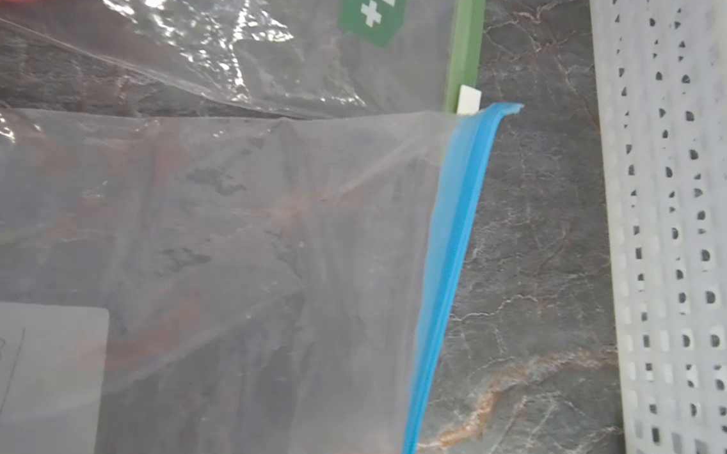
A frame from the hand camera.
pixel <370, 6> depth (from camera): 18.1 centimetres.
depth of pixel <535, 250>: 19.2 centimetres.
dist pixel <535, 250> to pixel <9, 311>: 21.1 centimetres.
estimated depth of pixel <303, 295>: 17.7 centimetres.
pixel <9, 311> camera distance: 16.4 centimetres.
